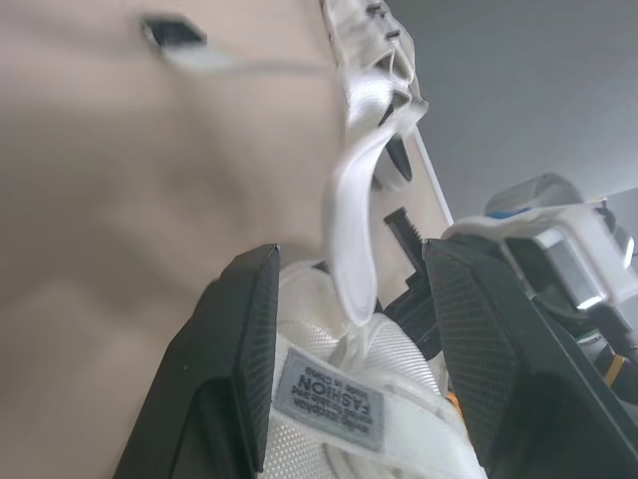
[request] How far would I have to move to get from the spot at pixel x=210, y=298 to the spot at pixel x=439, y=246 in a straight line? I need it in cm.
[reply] 5.5
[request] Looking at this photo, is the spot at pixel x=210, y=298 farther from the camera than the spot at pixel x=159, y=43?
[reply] no
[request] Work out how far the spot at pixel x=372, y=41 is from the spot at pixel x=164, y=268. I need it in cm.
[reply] 33.7
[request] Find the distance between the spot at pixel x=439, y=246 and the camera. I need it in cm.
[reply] 9.5
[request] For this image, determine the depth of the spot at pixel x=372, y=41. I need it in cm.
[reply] 38.9
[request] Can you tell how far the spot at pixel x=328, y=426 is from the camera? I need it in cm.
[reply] 9.8
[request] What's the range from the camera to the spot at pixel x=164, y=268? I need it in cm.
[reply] 14.2
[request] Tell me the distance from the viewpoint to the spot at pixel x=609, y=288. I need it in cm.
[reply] 15.8
